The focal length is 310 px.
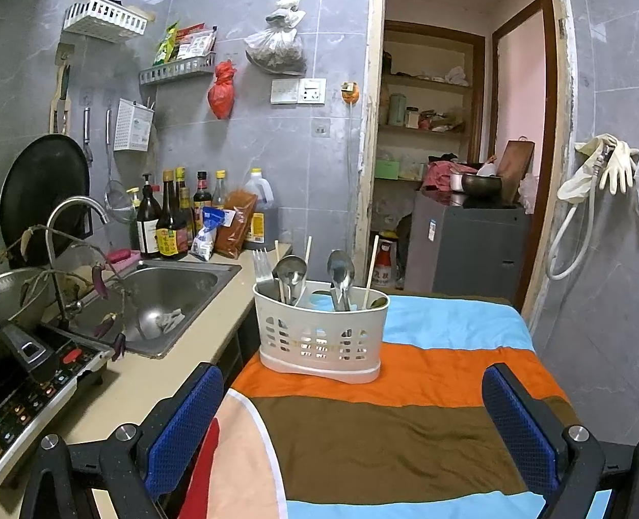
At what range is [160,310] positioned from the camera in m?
0.850

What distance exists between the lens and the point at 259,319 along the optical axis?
44.1cm

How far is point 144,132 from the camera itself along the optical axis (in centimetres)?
83.2

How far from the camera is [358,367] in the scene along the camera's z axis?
429 millimetres

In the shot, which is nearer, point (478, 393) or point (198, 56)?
point (478, 393)

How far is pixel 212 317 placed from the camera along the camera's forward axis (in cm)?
59.2

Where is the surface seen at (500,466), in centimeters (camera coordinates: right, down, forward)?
(20.6, 24.0, 25.9)

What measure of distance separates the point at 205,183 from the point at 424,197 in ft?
3.678

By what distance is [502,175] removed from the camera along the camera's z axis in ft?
4.861

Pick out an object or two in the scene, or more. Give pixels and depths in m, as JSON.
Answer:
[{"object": "white perforated plastic utensil caddy", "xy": [319, 335], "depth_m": 0.408}]

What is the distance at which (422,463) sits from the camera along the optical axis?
11.21 inches

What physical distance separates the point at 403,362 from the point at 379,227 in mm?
1786

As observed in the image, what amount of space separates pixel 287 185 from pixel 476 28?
6.642 ft

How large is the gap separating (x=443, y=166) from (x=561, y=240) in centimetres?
109.8

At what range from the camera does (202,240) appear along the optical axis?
2.930ft

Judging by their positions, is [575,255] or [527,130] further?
[527,130]

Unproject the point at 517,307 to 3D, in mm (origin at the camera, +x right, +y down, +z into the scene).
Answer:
(832, 197, 1116)

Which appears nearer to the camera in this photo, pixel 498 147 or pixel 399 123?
pixel 498 147
